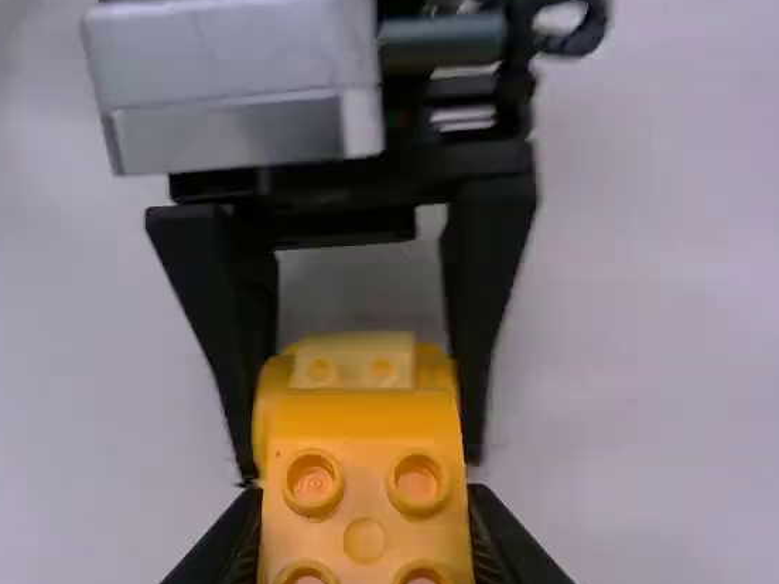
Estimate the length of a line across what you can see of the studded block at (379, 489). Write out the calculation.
Real span ≈ 3.2 cm
Opposite edges: (263, 489), (467, 489)
Apparent span = 467 - 263 = 204 px
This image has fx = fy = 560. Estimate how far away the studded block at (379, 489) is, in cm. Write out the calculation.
Depth = focal length * real span / apparent span = 560 * 3.2 / 204 = 8.8 cm
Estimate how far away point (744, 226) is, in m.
0.224
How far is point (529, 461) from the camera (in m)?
0.172
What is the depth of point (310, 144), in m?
0.084
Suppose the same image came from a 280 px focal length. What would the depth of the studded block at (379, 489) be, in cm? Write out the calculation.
Depth = focal length * real span / apparent span = 280 * 3.2 / 204 = 4.4 cm
